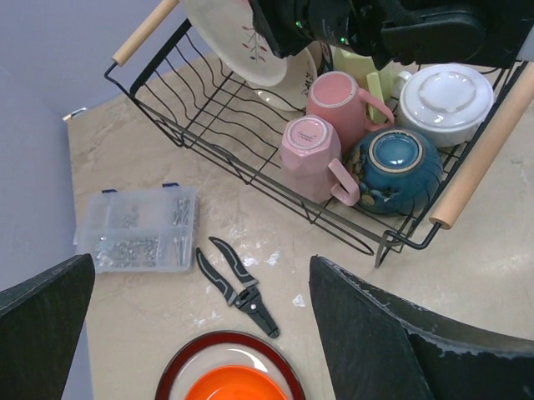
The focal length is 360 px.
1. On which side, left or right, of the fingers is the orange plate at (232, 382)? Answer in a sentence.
Relative to the gripper, the orange plate at (232, 382) is on the right.
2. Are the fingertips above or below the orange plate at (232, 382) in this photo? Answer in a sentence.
The fingertips appear above the orange plate at (232, 382) in the photo.
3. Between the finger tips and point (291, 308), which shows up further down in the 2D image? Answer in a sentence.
Point (291, 308) is further down in the 2D image.
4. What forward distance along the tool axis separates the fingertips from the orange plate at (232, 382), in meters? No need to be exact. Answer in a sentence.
The along-axis distance from the fingertips to the orange plate at (232, 382) works out to 0.05 m.
